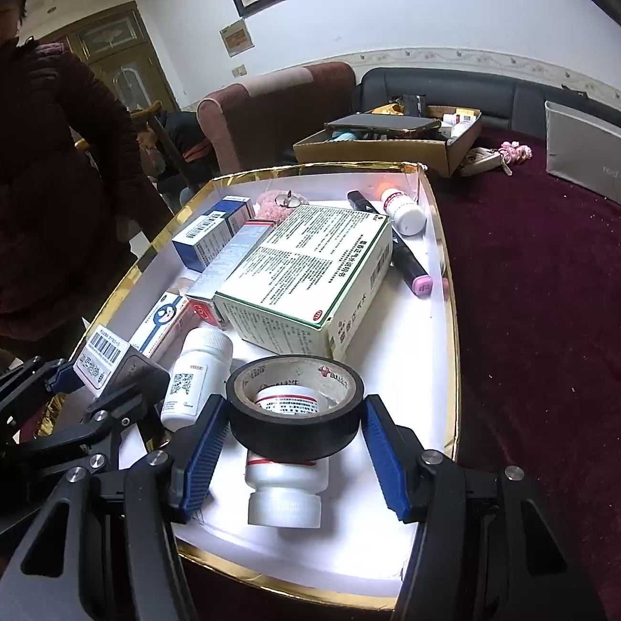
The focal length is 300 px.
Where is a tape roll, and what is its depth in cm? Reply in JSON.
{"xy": [278, 436], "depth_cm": 10.1}
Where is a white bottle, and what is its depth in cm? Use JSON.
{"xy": [283, 501], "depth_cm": 9.8}
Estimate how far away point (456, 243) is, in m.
0.21
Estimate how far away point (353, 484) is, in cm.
12.2
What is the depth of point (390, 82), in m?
1.05
